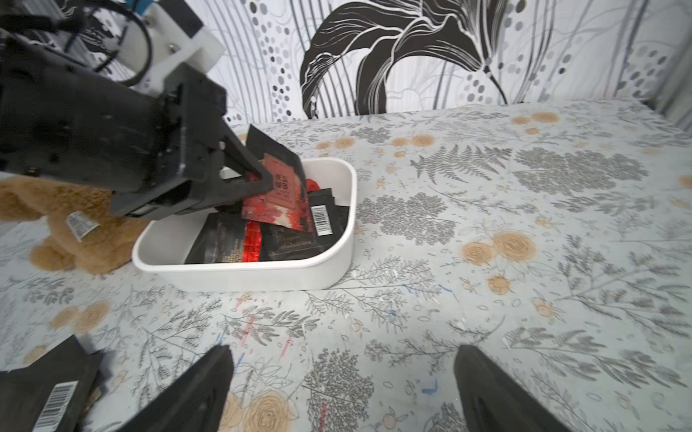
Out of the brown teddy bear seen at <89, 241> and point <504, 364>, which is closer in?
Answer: point <504, 364>
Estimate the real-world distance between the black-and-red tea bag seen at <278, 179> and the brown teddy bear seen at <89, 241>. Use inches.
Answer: 9.6
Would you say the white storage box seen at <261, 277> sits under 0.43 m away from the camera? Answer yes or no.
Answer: Yes
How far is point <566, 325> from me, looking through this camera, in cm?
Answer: 21.3
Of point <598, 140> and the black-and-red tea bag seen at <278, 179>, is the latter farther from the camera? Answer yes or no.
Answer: No
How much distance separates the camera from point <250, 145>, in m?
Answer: 0.233
